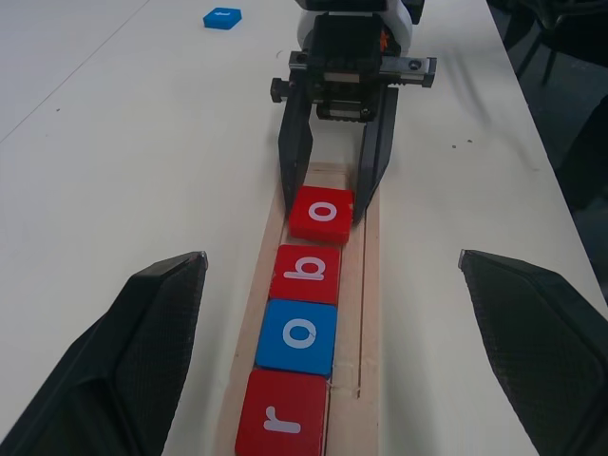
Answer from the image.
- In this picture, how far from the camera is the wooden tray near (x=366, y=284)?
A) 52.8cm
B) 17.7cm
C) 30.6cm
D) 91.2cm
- B)
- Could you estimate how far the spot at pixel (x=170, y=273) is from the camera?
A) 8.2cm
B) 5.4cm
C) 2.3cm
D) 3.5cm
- A)
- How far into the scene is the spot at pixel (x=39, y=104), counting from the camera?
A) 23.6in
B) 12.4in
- B)
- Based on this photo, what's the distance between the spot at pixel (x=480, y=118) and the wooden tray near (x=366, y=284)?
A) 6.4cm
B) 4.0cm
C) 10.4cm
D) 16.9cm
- D)
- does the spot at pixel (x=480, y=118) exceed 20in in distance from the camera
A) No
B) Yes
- A)
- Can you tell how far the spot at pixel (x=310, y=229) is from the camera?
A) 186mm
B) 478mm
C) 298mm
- A)
